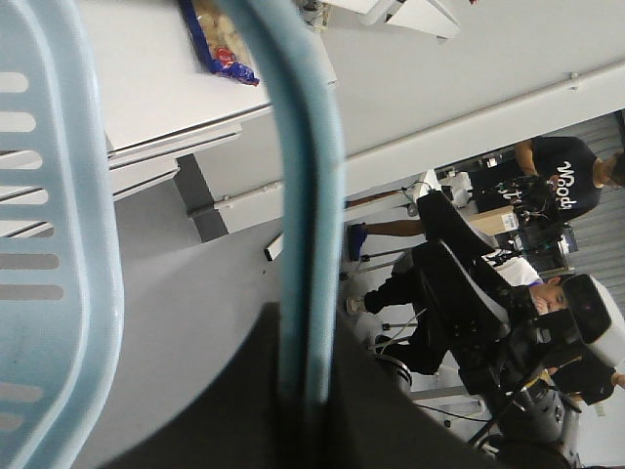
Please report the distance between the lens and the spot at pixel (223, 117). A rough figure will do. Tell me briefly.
It's roughly 67 centimetres from the lens.

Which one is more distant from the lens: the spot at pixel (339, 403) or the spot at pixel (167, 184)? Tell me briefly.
My answer is the spot at pixel (167, 184).

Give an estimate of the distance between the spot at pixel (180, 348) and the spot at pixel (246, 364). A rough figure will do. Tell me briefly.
That's roughly 141 centimetres.

